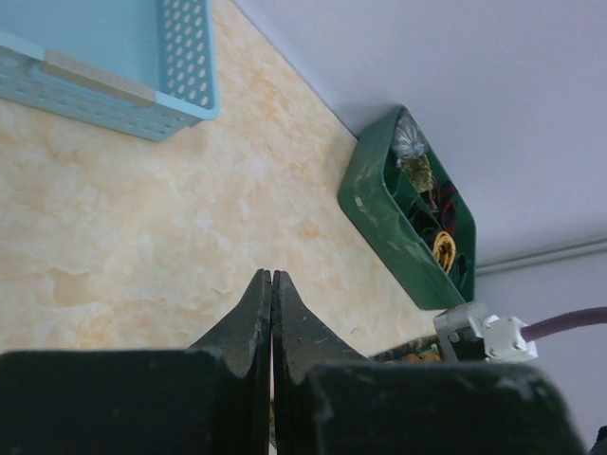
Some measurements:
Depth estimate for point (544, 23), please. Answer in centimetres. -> Roughly 56.2 cm.
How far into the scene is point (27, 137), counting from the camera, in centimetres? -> Roughly 30.3 cm.
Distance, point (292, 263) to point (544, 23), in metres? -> Roughly 0.460 m.
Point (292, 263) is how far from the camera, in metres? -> Roughly 0.508 m.
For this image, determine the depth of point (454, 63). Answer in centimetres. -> Roughly 63.2 cm.
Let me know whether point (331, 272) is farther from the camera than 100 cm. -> No.
